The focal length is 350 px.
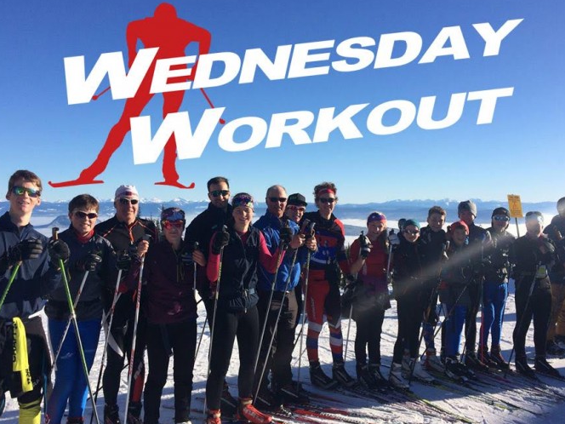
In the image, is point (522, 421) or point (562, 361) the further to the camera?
point (562, 361)

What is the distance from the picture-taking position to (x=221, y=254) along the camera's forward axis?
3.66 meters

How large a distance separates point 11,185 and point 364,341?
466 centimetres

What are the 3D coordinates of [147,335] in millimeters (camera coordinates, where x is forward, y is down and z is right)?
(3478, 1235, -1341)

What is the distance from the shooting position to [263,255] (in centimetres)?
396

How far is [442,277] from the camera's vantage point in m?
5.55

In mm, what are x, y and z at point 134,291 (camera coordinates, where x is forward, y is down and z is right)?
(3707, 846, -1562)

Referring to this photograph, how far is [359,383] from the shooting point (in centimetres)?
514

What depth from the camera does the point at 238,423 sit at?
4022mm

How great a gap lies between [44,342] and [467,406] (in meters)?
5.00

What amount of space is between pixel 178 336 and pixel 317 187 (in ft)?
9.24

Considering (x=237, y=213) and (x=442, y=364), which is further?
(x=442, y=364)

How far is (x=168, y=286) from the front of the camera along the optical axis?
351 cm

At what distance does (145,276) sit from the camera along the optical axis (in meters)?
3.60

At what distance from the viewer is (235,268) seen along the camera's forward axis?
3.69m

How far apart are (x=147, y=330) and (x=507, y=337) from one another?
7852 millimetres

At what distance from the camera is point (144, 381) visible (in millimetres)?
3991

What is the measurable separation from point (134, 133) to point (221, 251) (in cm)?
1151

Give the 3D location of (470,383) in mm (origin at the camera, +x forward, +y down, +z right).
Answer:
(5325, 2606, 2857)

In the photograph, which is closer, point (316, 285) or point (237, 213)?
point (237, 213)

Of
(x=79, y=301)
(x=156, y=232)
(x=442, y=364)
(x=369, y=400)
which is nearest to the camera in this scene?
(x=79, y=301)

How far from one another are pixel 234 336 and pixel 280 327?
805 millimetres

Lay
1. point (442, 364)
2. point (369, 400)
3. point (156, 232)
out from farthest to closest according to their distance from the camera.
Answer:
1. point (442, 364)
2. point (369, 400)
3. point (156, 232)
